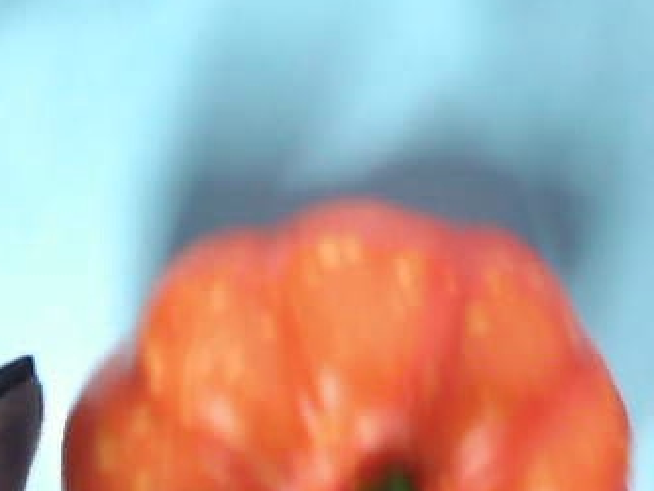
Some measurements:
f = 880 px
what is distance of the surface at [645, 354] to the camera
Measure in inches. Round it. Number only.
6
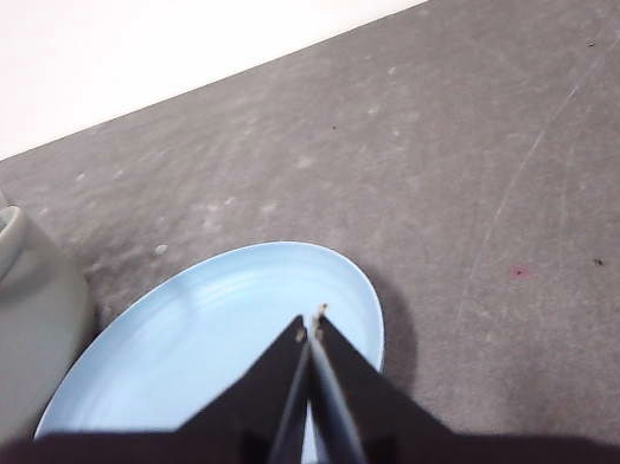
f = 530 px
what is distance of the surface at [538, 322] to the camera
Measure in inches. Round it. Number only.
10
